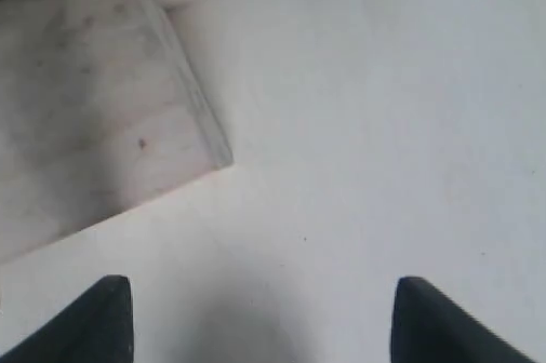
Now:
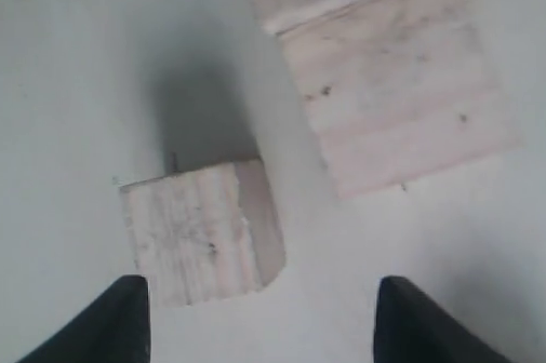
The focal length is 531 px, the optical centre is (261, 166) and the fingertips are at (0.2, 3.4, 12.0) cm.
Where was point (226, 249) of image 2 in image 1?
out of view
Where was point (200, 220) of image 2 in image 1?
out of view
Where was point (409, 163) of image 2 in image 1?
[79, 209]
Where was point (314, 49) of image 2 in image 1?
out of view
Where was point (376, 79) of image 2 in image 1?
[29, 100]
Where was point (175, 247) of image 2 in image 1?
out of view
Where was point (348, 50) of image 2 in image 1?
out of view
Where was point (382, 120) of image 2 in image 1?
[40, 155]
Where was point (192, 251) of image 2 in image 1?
out of view
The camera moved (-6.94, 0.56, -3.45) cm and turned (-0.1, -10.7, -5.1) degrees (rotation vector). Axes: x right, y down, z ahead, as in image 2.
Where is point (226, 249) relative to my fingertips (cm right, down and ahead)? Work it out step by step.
Same point in image 1: out of view, so can't triangulate
Estimated depth ≈ 19.9 cm
Right of the camera = (x - centre x) * depth / focal length = (226 - 261) * 19.9 / 531 = -1.3 cm
Down from the camera = (y - centre y) * depth / focal length = (249 - 166) * 19.9 / 531 = 3.1 cm
Offset = (right, down, depth) - fingertips = (-1.3, 3.1, 19.9) - (0.2, 3.4, 12.0) = (-1.5, -0.3, 7.9) cm
Would the fingertips close on that exact spot? no
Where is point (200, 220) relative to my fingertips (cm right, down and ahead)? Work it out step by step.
Same point in image 1: out of view, so can't triangulate
Estimated depth ≈ 20.1 cm
Right of the camera = (x - centre x) * depth / focal length = (200 - 261) * 20.1 / 531 = -2.3 cm
Down from the camera = (y - centre y) * depth / focal length = (220 - 166) * 20.1 / 531 = 2.0 cm
Offset = (right, down, depth) - fingertips = (-2.3, 2.0, 20.1) - (0.2, 3.4, 12.0) = (-2.5, -1.4, 8.1) cm
Would the fingertips close on that exact spot? no
